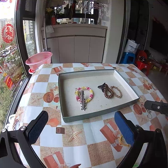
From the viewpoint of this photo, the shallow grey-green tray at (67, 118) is 19.1 centimeters away.
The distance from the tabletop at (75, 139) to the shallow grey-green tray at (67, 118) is 6.3 centimeters.
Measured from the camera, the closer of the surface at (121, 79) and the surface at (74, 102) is the surface at (74, 102).
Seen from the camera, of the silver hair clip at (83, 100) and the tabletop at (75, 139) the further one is the silver hair clip.
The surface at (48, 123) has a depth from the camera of 19.6 centimeters.
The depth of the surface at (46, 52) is 103.1 centimeters.
